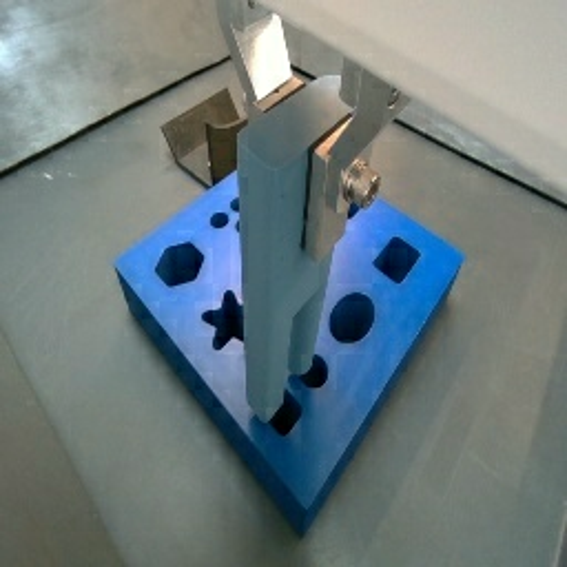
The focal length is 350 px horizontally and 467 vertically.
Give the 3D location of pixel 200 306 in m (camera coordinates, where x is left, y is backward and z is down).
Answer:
(0.062, -0.283, 0.013)

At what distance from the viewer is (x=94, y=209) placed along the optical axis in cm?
42.3

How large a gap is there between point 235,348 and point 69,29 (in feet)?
1.543

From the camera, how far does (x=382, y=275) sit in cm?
30.3

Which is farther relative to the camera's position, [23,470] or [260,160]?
[23,470]

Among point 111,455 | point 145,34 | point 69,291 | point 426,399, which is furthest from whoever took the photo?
point 145,34

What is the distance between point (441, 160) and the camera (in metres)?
0.488

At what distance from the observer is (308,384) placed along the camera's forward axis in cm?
27.8

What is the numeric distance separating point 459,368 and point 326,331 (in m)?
0.137

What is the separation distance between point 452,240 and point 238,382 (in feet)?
0.965

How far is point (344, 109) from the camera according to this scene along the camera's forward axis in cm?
13.1

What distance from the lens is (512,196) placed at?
448 millimetres

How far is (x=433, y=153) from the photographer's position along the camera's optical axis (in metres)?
0.497

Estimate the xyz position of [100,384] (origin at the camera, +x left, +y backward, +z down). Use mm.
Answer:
(153, -300, 64)

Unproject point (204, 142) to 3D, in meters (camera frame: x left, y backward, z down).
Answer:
(0.103, -0.494, -0.153)

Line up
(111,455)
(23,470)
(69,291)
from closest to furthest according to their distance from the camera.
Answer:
1. (23,470)
2. (111,455)
3. (69,291)

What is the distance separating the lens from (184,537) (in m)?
0.239

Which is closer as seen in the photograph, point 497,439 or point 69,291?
point 497,439

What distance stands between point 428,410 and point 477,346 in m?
0.079

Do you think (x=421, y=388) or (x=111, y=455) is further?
(x=421, y=388)

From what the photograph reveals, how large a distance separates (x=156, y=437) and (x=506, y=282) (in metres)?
0.366

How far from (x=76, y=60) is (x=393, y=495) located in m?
0.582

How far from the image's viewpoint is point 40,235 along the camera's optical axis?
1.306ft
